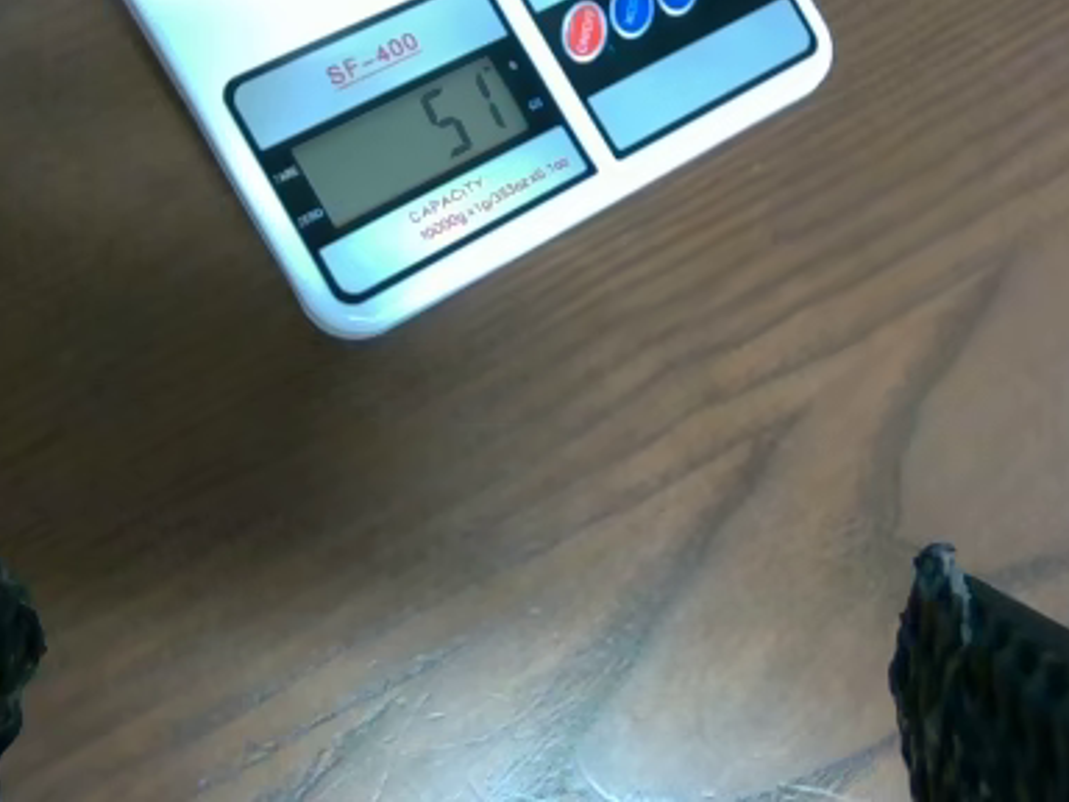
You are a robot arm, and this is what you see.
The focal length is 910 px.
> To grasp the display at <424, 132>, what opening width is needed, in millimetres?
20 millimetres
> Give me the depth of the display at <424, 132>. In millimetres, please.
202 millimetres
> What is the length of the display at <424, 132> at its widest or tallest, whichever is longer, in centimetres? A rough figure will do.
5 centimetres
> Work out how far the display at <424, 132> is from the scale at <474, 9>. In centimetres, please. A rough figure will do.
3 centimetres
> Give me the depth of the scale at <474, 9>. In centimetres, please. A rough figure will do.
21 centimetres
